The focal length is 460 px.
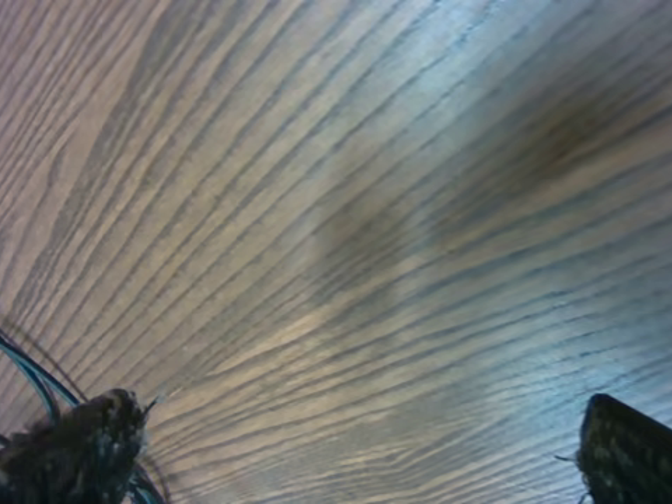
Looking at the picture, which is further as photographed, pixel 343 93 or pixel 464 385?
pixel 464 385

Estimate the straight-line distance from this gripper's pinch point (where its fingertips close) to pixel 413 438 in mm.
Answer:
108

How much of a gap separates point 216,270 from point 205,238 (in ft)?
0.048

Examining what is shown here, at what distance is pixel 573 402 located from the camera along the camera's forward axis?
0.156 metres

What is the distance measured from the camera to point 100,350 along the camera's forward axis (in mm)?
247

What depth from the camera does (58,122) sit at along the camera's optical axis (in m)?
0.201

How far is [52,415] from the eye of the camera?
0.918ft

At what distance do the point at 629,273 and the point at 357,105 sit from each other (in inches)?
3.97

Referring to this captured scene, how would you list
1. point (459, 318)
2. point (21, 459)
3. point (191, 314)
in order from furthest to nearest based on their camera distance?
point (191, 314) > point (459, 318) > point (21, 459)

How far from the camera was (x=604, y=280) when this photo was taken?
0.137 metres

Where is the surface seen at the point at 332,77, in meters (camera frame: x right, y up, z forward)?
(-0.001, 0.057, 0.148)

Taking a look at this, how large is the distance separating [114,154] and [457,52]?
14.5 cm

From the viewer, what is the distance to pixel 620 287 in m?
0.136

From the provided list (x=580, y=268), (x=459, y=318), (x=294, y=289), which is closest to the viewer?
(x=580, y=268)

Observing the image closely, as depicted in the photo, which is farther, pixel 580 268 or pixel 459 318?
pixel 459 318

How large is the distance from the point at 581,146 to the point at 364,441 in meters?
0.148

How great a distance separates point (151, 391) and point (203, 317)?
0.217 ft

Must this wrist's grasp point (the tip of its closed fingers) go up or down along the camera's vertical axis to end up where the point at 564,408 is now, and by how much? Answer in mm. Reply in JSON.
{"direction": "down", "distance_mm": 22}

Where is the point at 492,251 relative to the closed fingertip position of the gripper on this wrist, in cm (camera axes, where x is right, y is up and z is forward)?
(4.6, 3.5, 5.3)

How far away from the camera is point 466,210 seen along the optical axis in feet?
0.481

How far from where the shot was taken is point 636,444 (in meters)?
0.075

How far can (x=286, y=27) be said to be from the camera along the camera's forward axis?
0.148 m

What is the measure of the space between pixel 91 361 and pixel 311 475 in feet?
0.438

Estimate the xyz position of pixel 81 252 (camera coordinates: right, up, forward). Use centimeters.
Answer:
(-12.1, 0.0, 22.5)

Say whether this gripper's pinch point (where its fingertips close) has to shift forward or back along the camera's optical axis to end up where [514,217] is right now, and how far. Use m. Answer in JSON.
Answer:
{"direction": "forward", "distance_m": 0.047}

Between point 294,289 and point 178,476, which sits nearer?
point 294,289

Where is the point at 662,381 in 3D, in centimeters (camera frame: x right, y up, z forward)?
(10.8, -4.3, 14.1)
